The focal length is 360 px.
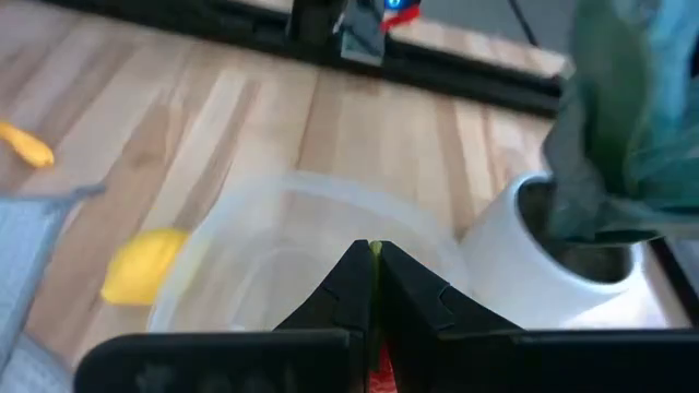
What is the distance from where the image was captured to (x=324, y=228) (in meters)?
0.27

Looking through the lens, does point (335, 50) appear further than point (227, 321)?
Yes

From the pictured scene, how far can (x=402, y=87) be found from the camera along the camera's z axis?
0.42 metres

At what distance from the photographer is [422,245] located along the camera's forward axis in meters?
0.25

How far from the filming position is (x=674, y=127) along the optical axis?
0.16 metres

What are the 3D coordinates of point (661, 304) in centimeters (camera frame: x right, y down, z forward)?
(27.1, 9.4, 30.4)

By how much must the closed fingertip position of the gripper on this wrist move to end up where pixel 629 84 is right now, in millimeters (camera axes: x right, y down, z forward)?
(104, -63, 34)

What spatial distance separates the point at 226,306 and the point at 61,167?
0.17 m

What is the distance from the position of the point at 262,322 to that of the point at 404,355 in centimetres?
16.8

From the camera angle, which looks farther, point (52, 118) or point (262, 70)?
point (262, 70)

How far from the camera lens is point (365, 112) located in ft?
1.23

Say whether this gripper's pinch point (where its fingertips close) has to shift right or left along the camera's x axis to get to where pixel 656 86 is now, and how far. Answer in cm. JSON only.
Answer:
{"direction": "right", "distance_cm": 11.1}

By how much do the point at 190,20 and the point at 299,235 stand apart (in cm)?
28.3

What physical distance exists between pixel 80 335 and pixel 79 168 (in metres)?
0.13

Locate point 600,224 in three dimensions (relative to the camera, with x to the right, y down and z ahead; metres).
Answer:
(0.140, 0.016, 0.196)

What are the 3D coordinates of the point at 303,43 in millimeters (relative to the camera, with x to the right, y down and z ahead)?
(-50, -169, 394)

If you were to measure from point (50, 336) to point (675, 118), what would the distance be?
33.9 centimetres

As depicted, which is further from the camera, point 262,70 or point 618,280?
point 262,70

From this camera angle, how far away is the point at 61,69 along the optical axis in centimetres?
32.2

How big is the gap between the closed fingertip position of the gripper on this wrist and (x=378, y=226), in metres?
0.15

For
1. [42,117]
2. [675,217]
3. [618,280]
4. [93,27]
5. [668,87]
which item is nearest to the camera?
[675,217]

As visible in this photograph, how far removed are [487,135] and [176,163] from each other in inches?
12.50

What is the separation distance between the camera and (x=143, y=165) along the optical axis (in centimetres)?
27.9

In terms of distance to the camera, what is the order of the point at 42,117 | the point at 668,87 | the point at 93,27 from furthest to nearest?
the point at 93,27, the point at 42,117, the point at 668,87

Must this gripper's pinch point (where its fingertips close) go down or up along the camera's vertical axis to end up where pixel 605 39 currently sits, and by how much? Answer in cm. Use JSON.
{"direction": "up", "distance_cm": 8.1}

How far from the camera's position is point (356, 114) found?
372 millimetres

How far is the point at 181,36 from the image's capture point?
38.9 cm
